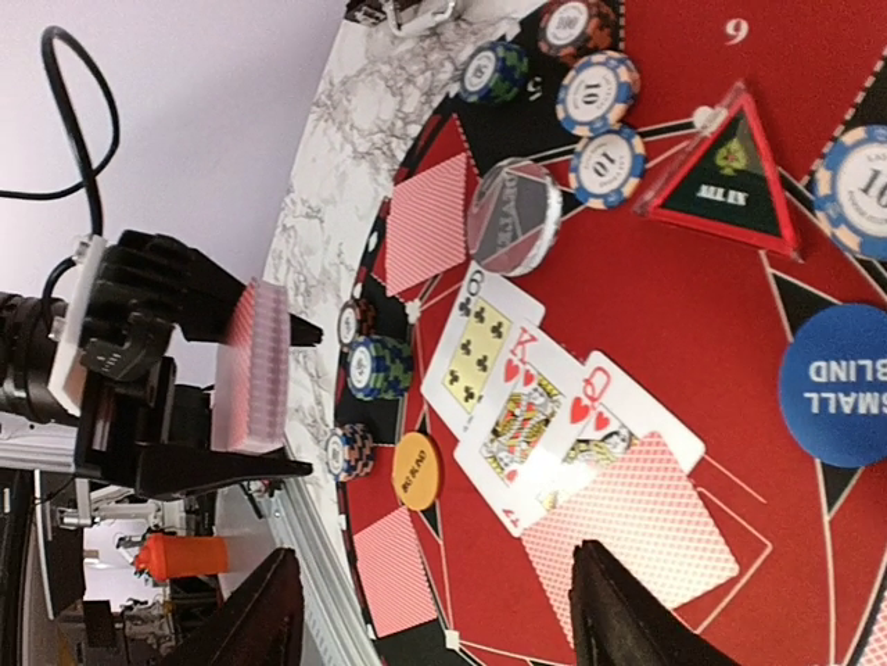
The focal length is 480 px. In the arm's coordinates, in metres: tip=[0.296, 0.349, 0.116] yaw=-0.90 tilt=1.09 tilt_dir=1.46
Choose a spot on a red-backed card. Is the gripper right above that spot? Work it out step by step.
Red-backed card: at (642, 507)
Spot straight below the gripper: (664, 505)
Gap right in the picture ≈ -0.010 m
Gap up in the picture ≈ -0.001 m
Picture right, in the arm's axes = (cos(yaw), sin(yaw)) = (cos(-0.90), sin(-0.90)) = (0.622, -0.783)
Picture up, in the arm's axes = (-sin(yaw), cos(yaw)) = (0.783, 0.622)
Move = gap right × picture right + gap up × picture up = -0.010 × (0.622, -0.783) + (-0.001) × (0.783, 0.622) = (-0.007, 0.007) m
Goal = tip + move = (0.296, 0.349) + (-0.007, 0.007) = (0.289, 0.356) m
Distance to move = √((-0.007)² + 0.007²) = 0.010 m
Lined up (within 0.02 m)? 0.010 < 0.02, so yes
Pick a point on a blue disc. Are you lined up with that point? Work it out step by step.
Blue disc: at (833, 375)
Spot straight below the gripper: (664, 505)
Gap right in the picture ≈ 0.067 m
Gap up in the picture ≈ 0.039 m
Picture right, in the arm's axes = (cos(yaw), sin(yaw)) = (cos(-0.90), sin(-0.90)) = (0.622, -0.783)
Picture up, in the arm's axes = (-sin(yaw), cos(yaw)) = (0.783, 0.622)
Move = gap right × picture right + gap up × picture up = 0.067 × (0.622, -0.783) + 0.039 × (0.783, 0.622) = (0.072, -0.028) m
Goal = tip + move = (0.296, 0.349) + (0.072, -0.028) = (0.368, 0.321) m
Distance to move = √(0.072² + (-0.028)²) = 0.077 m
Lined up (within 0.02 m)? 0.077 ≥ 0.02, so no
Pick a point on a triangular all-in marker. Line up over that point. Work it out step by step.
Triangular all-in marker: at (722, 190)
Spot straight below the gripper: (664, 505)
Gap right in the picture ≈ 0.040 m
Gap up in the picture ≈ 0.109 m
Picture right, in the arm's axes = (cos(yaw), sin(yaw)) = (cos(-0.90), sin(-0.90)) = (0.622, -0.783)
Picture up, in the arm's axes = (-sin(yaw), cos(yaw)) = (0.783, 0.622)
Move = gap right × picture right + gap up × picture up = 0.040 × (0.622, -0.783) + 0.109 × (0.783, 0.622) = (0.110, 0.036) m
Goal = tip + move = (0.296, 0.349) + (0.110, 0.036) = (0.406, 0.385) m
Distance to move = √(0.110² + 0.036²) = 0.116 m
Lined up before the move (within 0.02 m)? 0.116 ≥ 0.02, so no
